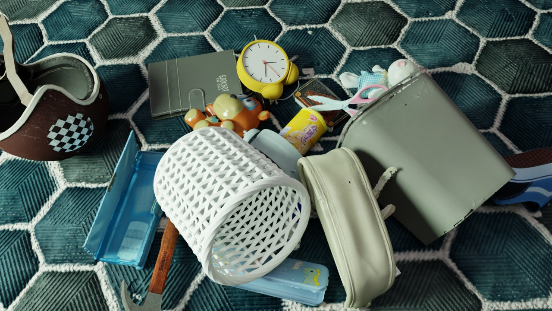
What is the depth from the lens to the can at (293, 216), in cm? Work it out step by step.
Opposite edges: (297, 203), (297, 250)
Real size across the view ~ 8.5 cm
Size in the image = 250 - 203 = 47 px
Focal length ~ 400 px
Depth = focal length * real size / size in the image = 400 * 8.5 / 47 = 72.3 cm
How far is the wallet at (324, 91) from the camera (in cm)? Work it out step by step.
Opposite edges: (302, 85), (342, 122)
Real size across the view ~ 11.8 cm
Size in the image = sqrt((342 - 302)**2 + (122 - 85)**2) = 54 px
Depth = focal length * real size / size in the image = 400 * 11.8 / 54 = 87.4 cm
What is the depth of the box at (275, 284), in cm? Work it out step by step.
Opposite edges: (233, 286), (316, 306)
Real size across the view ~ 14.3 cm
Size in the image = sqrt((316 - 233)**2 + (306 - 286)**2) = 85 px
Depth = focal length * real size / size in the image = 400 * 14.3 / 85 = 67.3 cm
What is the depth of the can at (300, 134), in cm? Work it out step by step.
Opposite edges: (319, 113), (291, 144)
Real size across the view ~ 8.3 cm
Size in the image = sqrt((319 - 291)**2 + (144 - 113)**2) = 42 px
Depth = focal length * real size / size in the image = 400 * 8.3 / 42 = 79.0 cm
